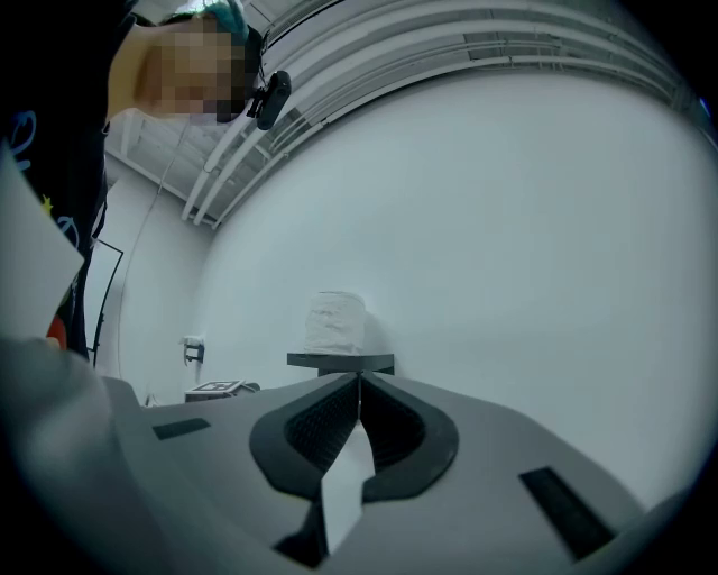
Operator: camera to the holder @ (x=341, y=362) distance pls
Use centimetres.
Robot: 21.5cm, roughly.
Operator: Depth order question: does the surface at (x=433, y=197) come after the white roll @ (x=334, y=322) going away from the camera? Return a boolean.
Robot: true
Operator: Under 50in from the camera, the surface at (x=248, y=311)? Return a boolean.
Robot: true
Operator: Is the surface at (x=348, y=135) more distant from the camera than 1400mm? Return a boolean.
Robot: false
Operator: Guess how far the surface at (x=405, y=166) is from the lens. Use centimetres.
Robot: It's 43.8cm away.
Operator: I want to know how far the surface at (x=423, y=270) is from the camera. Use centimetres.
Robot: Roughly 30.6cm from the viewpoint.
